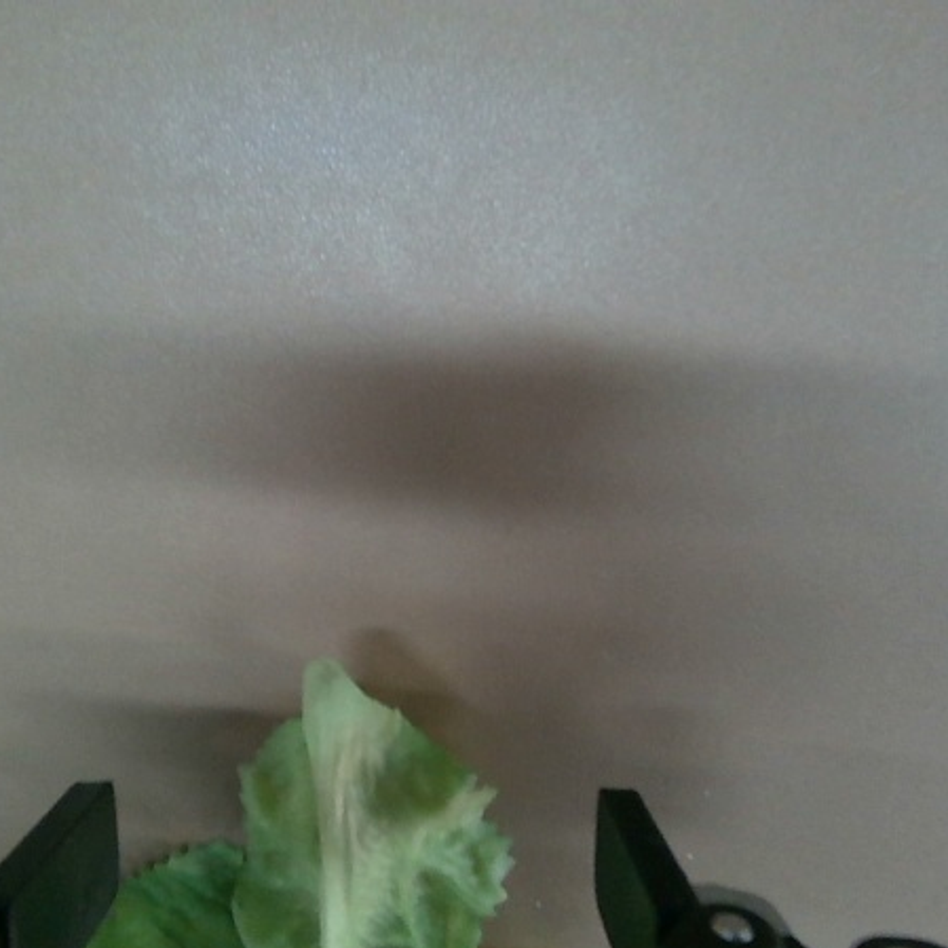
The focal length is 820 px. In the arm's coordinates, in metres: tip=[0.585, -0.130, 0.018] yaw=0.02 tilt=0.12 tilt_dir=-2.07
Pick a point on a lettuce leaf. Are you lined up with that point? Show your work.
Lettuce leaf: pixel (362, 887)
Going straight down, the gripper lands at: (363, 807)
Gap right in the picture ≈ 0.000 m
Gap up in the picture ≈ -0.019 m
Picture right, in the arm's axes = (cos(yaw), sin(yaw)) = (cos(0.02), sin(0.02)) = (1.000, 0.020)
Picture up, in the arm's axes = (-sin(yaw), cos(yaw)) = (-0.020, 1.000)
Move = gap right * picture right + gap up * picture up = 0.000 * (1.000, 0.020) + (-0.019) * (-0.020, 1.000) = (0.000, -0.019) m
Goal = tip + move = (0.585, -0.130) + (0.000, -0.019) = (0.585, -0.149) m
Distance to move = sqrt(0.000^2 + (-0.019)^2) = 0.019 m
Lined up (within 0.02 m)? 0.019 < 0.02, so yes
